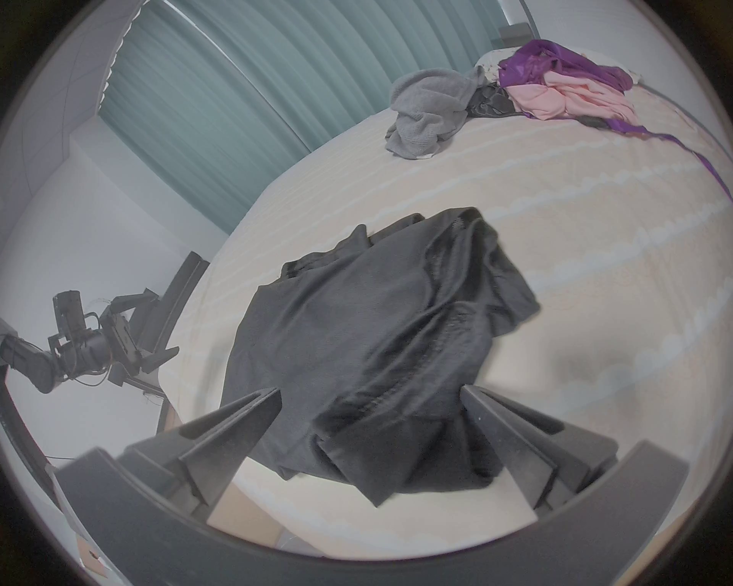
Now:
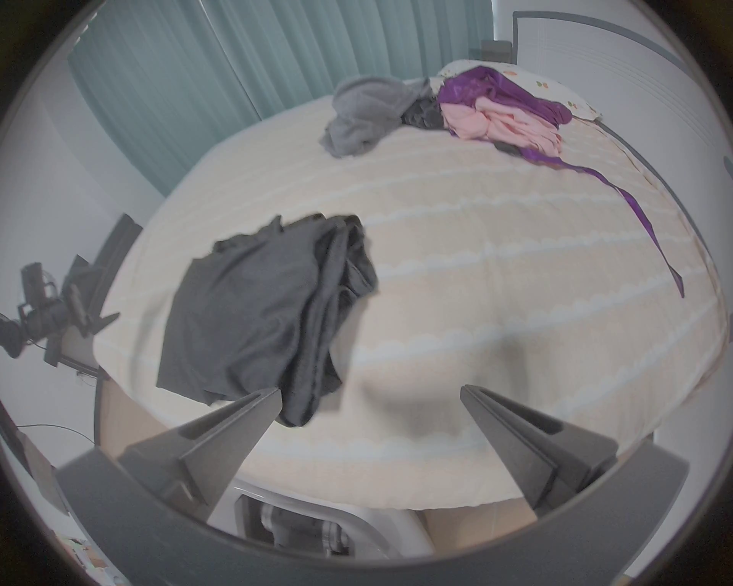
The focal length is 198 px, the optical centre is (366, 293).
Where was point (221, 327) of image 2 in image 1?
[301, 373]
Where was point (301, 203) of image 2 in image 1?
[384, 210]
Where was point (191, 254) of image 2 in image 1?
[258, 281]
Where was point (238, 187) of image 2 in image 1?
[303, 210]
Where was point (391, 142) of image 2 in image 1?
[467, 135]
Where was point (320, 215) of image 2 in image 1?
[419, 217]
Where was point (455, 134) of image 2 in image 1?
[532, 116]
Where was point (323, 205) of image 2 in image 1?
[415, 207]
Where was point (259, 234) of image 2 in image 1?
[338, 249]
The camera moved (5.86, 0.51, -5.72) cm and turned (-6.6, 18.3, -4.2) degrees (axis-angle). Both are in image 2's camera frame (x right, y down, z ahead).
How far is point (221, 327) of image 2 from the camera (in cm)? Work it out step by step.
Same point in image 1: (301, 373)
Lens distortion: too large to triangulate
Depth: about 19.2 cm
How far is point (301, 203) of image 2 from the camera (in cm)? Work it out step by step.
Same point in image 1: (384, 210)
Lens distortion: too large to triangulate
Depth: about 28.3 cm
